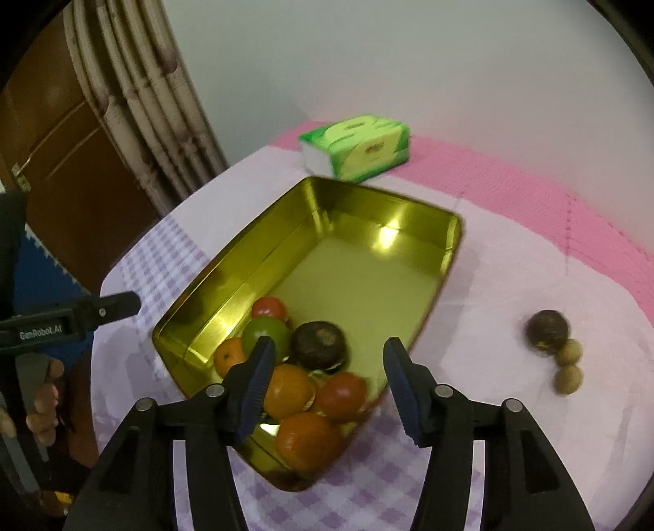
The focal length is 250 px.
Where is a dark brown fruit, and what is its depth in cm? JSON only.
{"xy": [320, 344], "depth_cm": 16.7}
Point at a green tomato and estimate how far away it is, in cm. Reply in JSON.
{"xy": [264, 325], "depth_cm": 16.4}
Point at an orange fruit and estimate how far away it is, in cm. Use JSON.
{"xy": [288, 391], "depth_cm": 14.7}
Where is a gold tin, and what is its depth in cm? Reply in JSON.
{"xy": [370, 213], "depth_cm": 25.6}
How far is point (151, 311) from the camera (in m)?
0.255
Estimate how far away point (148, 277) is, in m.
0.298
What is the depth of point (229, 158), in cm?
101.3
